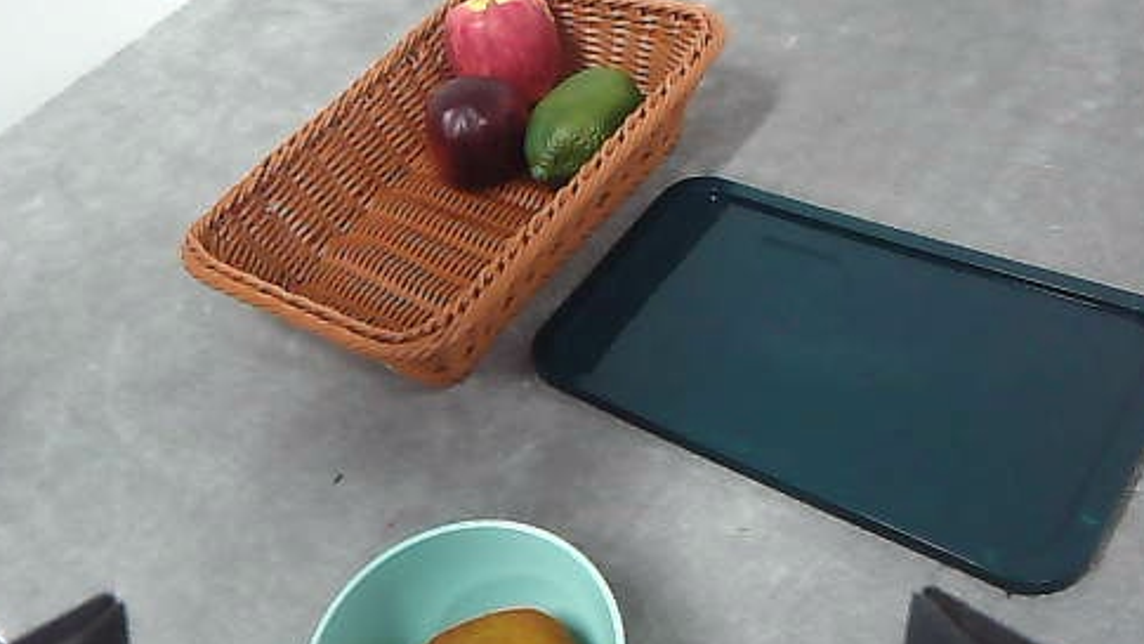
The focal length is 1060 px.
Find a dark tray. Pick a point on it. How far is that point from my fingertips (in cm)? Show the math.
Where the fingertips would meet: at (525, 625), depth ≈ 12.3 cm
Dark tray: at (876, 376), depth ≈ 48.4 cm
Forward = object depth − fingertip depth = 48.4 − 12.3 = 36.1 cm
Right of the fingertips ≈ 16.2 cm
Down from the fingertips ≈ -2.7 cm
Total distance = √(forward² + right² + down²) = √(36.1² + 16.2² + (-2.7)²) = 39.7 cm
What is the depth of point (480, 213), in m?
0.610
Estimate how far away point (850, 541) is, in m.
0.438
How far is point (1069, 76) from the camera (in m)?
0.591
